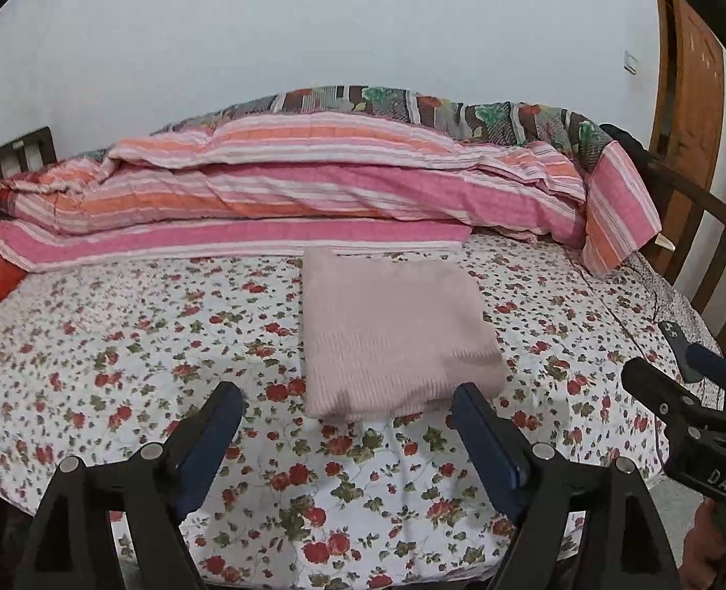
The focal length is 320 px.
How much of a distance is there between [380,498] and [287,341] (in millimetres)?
209

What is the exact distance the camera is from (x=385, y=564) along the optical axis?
0.659 ft

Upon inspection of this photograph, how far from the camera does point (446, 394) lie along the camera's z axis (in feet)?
0.89

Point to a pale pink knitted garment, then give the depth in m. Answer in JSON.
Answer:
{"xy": [387, 336], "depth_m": 0.317}

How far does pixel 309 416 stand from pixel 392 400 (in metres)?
0.07

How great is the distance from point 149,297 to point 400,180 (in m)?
0.48

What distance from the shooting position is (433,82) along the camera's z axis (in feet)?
2.16

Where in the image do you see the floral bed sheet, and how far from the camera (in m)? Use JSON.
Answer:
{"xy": [146, 357], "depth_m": 0.315}

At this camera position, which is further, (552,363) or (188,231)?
(188,231)

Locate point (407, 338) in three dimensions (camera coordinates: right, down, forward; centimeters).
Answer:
(4.5, 4.4, 31.6)

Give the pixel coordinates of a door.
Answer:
[687, 77]

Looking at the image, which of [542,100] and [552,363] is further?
[542,100]

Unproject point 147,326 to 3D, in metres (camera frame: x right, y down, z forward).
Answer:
(-0.293, 0.041, 0.362)

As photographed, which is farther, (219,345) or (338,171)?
(338,171)

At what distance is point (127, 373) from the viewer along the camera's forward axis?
292mm

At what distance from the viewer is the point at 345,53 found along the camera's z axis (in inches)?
24.08

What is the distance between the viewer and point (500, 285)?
1.656 feet

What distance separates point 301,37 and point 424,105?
35.3 cm

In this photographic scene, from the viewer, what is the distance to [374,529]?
224 mm

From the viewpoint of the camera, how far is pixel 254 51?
0.59 metres
